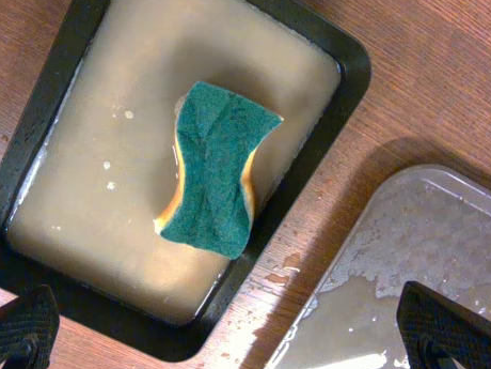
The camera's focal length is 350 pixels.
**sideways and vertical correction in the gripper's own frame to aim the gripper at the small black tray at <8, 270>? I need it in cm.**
Go 17.2 cm left and 10.7 cm down.

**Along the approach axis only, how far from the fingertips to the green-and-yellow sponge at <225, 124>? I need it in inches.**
Approximately 6.3 in.

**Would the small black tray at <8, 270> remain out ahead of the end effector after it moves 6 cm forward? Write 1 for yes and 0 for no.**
1

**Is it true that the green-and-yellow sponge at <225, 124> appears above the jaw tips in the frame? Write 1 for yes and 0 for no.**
1.

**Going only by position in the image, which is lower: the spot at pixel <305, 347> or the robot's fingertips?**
The spot at pixel <305, 347> is lower in the image.

